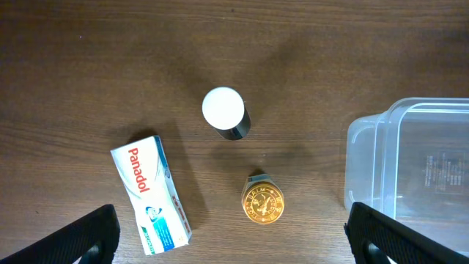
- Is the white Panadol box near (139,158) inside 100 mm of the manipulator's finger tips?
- no
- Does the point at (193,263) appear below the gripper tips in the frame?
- yes
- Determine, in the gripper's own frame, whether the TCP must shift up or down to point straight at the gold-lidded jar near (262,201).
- down
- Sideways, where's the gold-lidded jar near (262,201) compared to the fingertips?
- 27 mm to the right
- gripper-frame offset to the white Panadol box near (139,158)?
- 101 mm to the left, then 63 mm down, then 144 mm forward
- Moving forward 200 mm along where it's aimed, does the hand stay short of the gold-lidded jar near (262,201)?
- no
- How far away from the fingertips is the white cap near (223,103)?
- about 92 mm
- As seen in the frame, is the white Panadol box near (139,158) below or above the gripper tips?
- above
